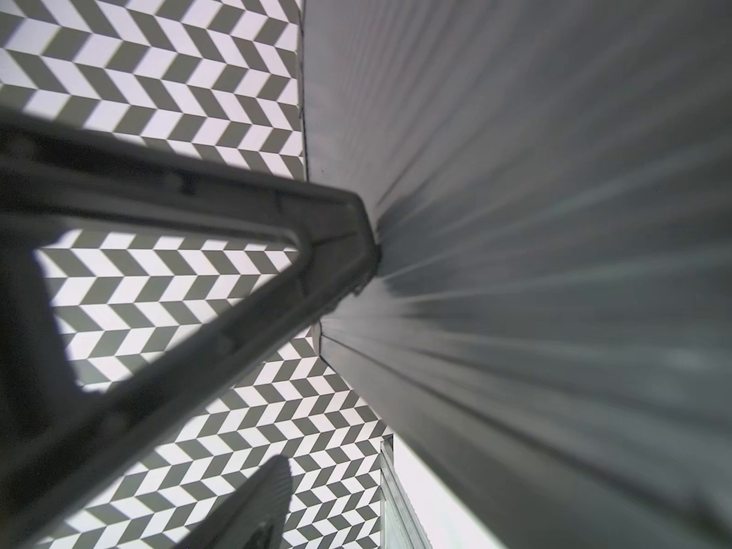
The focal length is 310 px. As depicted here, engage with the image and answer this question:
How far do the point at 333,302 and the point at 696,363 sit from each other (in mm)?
62

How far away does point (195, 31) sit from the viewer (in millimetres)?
352

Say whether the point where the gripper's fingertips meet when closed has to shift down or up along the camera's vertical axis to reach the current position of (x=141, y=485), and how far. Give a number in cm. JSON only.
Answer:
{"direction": "down", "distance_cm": 17.8}

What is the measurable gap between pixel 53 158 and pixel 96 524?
0.505 meters

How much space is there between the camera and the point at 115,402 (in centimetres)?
4.6

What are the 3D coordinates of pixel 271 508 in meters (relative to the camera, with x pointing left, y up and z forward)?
(0.024, -0.057, 0.082)

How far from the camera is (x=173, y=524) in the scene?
1.319ft

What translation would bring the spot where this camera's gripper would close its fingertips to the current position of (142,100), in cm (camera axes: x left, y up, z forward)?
(24.6, 22.2, 25.9)

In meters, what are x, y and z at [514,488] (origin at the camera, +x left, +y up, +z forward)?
(-0.028, -0.038, 0.055)

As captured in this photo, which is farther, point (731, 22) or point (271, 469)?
point (271, 469)

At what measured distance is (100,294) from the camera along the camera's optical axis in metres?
0.350

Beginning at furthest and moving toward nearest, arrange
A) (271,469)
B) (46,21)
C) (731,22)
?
(46,21) → (271,469) → (731,22)

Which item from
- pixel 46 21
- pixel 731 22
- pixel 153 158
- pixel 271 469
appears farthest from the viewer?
pixel 46 21

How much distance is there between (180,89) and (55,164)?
1.260 ft

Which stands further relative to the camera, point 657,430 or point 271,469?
point 271,469

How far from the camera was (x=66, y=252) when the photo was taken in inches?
13.32

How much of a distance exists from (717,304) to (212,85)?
44.1 cm

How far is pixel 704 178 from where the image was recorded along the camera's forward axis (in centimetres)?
3.0

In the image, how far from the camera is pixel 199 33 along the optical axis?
35.4cm

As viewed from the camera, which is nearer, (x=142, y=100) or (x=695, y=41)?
(x=695, y=41)

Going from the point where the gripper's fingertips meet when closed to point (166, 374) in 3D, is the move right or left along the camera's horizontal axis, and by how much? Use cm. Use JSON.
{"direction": "left", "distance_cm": 4.6}

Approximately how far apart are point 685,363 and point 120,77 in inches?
18.26

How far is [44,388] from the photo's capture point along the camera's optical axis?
0.151ft

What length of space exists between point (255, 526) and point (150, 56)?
0.426 metres

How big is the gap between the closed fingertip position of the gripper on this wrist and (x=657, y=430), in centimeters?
7.1

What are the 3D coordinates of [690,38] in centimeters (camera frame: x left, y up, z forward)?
(-3.7, 2.5, 3.2)

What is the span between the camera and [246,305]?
0.069 meters
